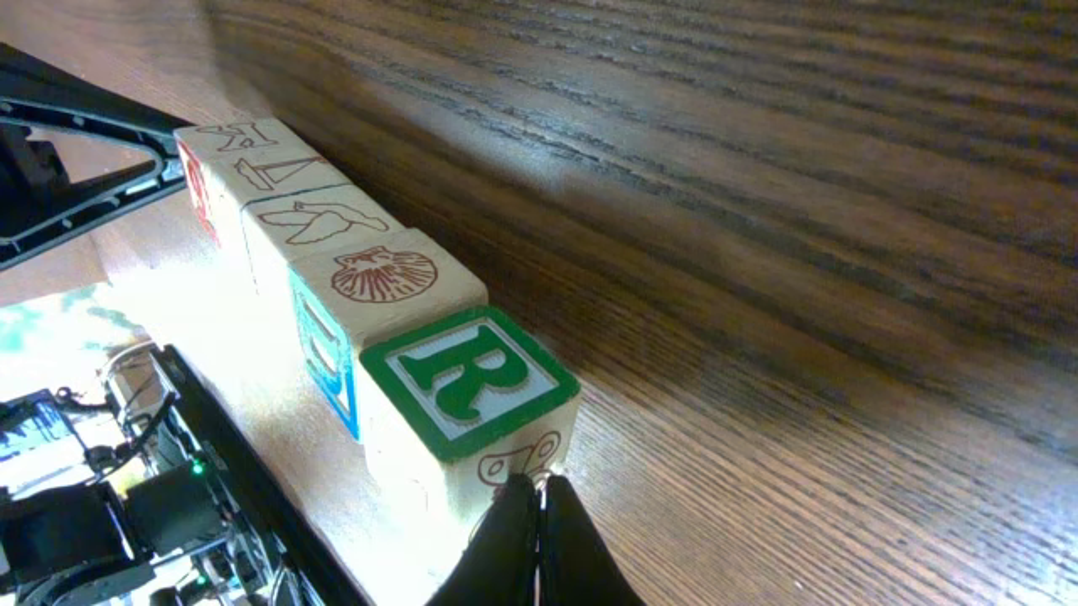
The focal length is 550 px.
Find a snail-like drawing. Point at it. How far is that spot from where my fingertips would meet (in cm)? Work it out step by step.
Where the fingertips would meet: pixel (533, 502), depth ≈ 9.5 cm
Snail-like drawing: pixel (383, 276), depth ≈ 11.1 cm
Ahead = object depth − fingertip depth = 11.1 − 9.5 = 1.6 cm
Right of the fingertips ≈ -3.0 cm
Down from the fingertips ≈ -4.0 cm
Total distance = √(ahead² + right² + down²) = √(1.6² + (-3.0)² + (-4.0)²) = 5.2 cm
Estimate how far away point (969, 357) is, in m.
0.065
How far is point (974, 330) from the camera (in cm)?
6.3
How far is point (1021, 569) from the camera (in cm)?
6.9
